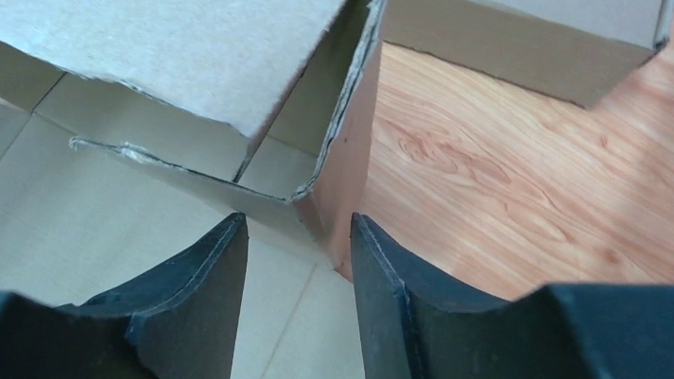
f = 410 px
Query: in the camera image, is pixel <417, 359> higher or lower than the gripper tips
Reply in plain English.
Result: Pixel <417, 359> is lower in the camera image.
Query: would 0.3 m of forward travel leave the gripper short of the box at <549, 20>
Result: No
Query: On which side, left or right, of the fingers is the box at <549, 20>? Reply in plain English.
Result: To line up with the box at <549, 20>, the gripper must shift right.
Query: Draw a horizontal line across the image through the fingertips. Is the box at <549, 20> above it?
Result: Yes.
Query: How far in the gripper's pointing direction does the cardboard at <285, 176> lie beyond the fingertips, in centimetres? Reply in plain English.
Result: Looking down the gripper's axis, the fingertips are behind the cardboard at <285, 176> by 10.4 cm.
